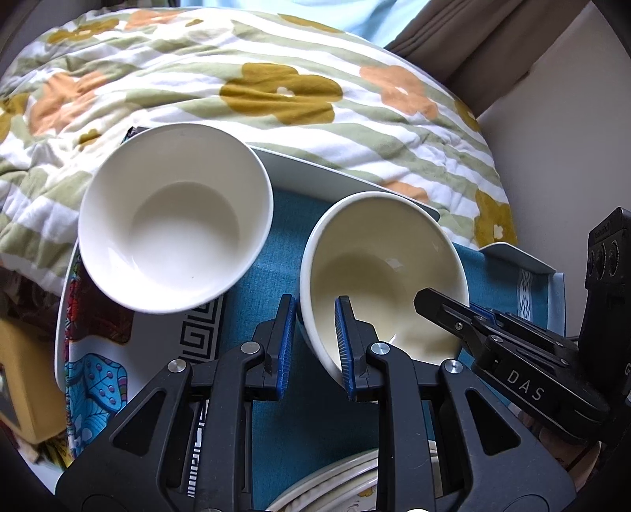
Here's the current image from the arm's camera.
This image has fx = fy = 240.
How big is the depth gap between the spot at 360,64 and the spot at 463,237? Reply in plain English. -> The range offset of the spot at 360,64 beyond the spot at 463,237 is 0.082 m.
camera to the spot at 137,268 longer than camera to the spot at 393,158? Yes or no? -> No.
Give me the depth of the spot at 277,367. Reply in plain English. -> The spot at 277,367 appears at a camera distance of 0.073 m.
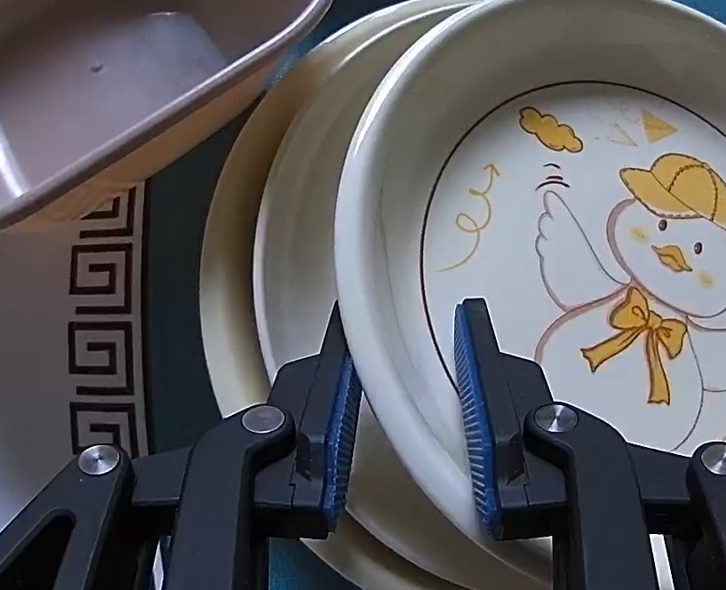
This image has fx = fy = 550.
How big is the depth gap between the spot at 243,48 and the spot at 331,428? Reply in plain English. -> The range offset of the spot at 243,48 beyond the spot at 331,428 is 0.078 m.
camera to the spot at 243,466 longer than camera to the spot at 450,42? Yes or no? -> No.
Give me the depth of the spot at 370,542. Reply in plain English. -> The spot at 370,542 appears at a camera distance of 0.116 m.
